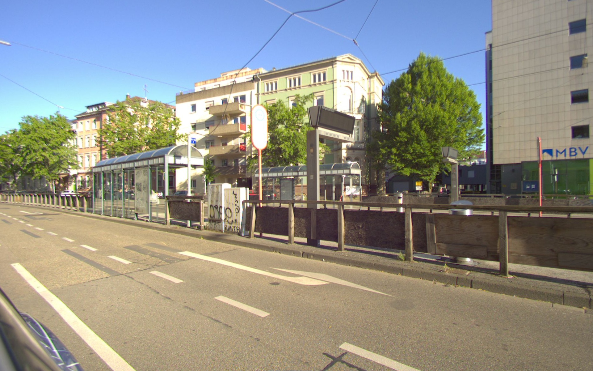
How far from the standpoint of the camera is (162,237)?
939 centimetres

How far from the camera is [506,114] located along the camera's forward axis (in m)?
33.1

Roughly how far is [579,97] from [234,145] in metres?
40.0

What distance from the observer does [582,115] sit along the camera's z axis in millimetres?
29090

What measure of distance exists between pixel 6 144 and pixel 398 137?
73.3 meters

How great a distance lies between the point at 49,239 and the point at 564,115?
40459 mm

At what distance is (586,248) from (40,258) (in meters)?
9.78

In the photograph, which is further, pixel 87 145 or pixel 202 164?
pixel 87 145

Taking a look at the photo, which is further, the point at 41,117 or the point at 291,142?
the point at 41,117

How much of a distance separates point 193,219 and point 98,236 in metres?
3.02

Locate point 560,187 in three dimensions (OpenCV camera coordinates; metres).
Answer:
(23.39, 0.26, 26.84)

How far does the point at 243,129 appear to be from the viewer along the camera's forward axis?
4122cm

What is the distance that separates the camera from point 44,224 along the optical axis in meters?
13.6

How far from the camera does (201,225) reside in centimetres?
1183

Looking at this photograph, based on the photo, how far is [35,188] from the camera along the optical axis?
6919 centimetres

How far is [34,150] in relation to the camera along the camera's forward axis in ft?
169

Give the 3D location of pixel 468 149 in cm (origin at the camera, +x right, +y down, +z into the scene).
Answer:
(1831, -353, 3190)

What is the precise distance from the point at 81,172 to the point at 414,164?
6086cm

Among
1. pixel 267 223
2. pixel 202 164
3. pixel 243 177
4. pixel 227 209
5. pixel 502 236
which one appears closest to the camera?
pixel 502 236

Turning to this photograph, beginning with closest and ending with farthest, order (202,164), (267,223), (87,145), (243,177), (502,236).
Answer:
(502,236) < (267,223) < (202,164) < (243,177) < (87,145)

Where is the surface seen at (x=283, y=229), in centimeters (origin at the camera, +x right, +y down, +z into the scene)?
(-21, 109, 766)

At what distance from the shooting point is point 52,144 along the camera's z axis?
52852 millimetres

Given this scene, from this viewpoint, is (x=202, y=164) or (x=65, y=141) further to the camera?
(x=65, y=141)
